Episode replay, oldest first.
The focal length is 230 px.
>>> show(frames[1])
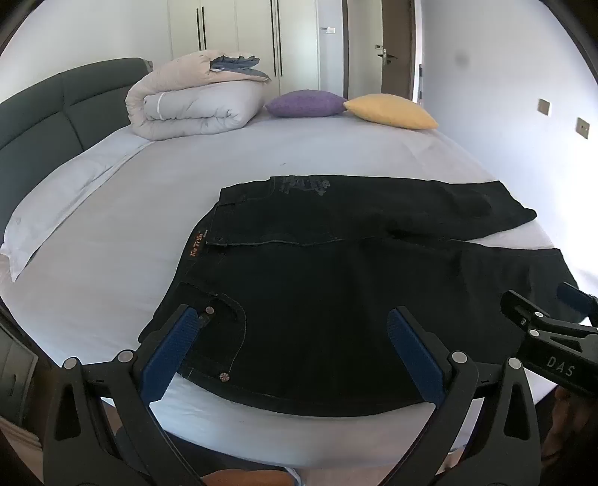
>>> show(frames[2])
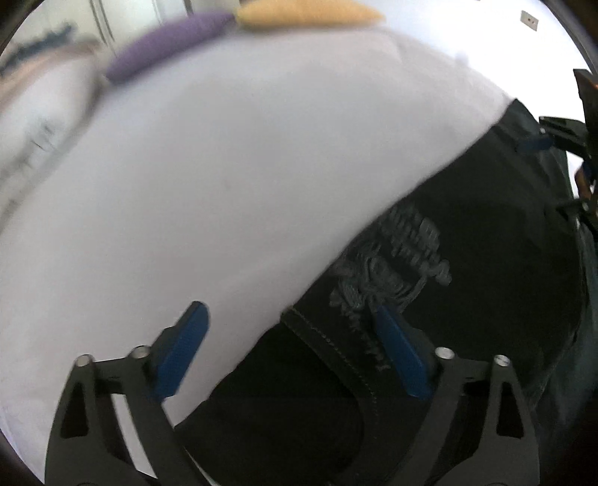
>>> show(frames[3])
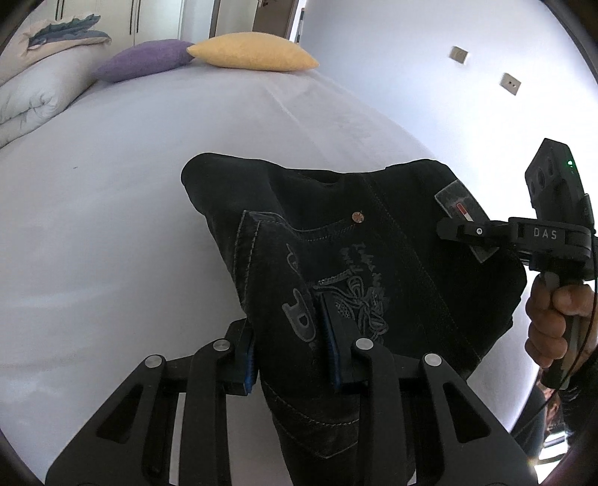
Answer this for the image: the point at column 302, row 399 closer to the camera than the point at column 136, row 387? No.
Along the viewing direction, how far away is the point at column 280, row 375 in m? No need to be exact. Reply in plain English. Seen from the camera, the point at column 280, row 375 lies at a depth of 0.08 meters.
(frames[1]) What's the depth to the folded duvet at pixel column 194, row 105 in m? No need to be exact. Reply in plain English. From where the picture was taken, the folded duvet at pixel column 194, row 105 is about 0.83 meters away.
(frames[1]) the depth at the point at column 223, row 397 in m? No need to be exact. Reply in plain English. Seen from the camera, the point at column 223, row 397 lies at a depth of 0.20 meters.
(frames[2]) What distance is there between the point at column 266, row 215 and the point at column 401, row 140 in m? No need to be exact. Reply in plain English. The Euclidean distance from the point at column 266, row 215 to the point at column 401, row 140 measures 0.16 meters.
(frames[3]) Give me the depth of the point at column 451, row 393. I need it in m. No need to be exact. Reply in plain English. Judging by eye, the point at column 451, row 393 is 0.05 meters from the camera.
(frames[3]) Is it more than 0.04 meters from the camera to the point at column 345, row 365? Yes.
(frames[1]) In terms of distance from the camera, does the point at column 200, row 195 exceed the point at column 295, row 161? No.
